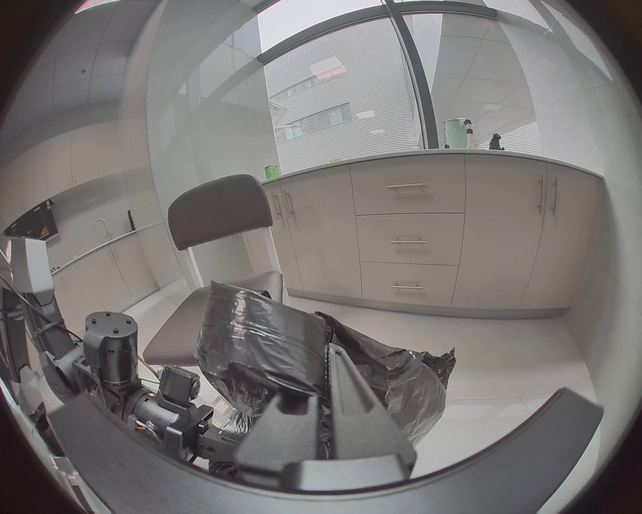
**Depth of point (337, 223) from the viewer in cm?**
Around 80 cm.

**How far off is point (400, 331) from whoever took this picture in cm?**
Around 79 cm.

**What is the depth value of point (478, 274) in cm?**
Around 58 cm.

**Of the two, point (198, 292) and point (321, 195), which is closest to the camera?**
Point (198, 292).

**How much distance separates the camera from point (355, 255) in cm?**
Around 83 cm.

